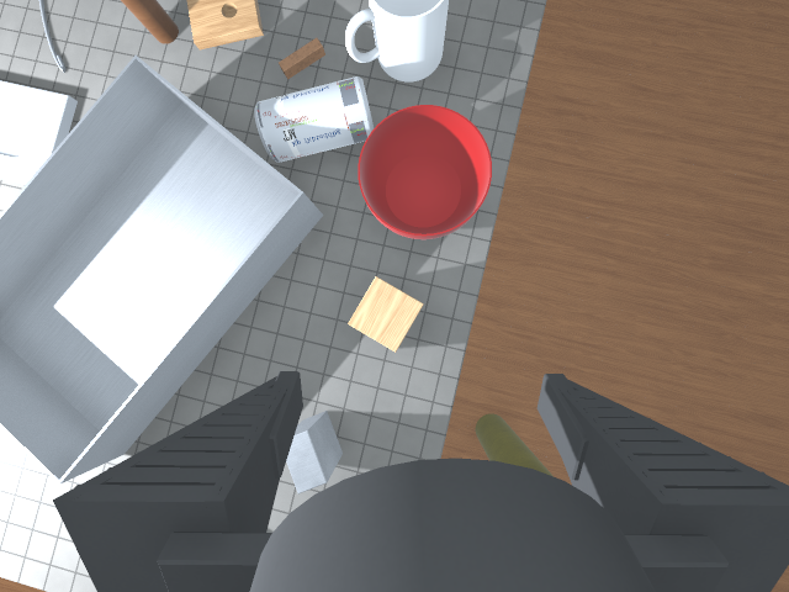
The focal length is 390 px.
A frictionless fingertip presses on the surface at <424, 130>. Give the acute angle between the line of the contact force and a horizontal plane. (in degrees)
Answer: 21 degrees
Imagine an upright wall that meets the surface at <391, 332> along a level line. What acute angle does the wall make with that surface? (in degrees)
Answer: 90 degrees
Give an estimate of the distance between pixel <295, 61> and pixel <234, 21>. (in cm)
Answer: 9 centimeters
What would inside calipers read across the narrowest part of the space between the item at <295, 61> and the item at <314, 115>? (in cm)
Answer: 5 centimeters
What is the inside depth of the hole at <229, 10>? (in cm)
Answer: 1 centimeter
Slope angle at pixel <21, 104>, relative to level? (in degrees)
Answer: 0 degrees
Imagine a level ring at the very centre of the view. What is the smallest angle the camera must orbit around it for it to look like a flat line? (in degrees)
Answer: 85 degrees
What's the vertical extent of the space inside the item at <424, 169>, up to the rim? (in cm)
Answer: 6 centimeters
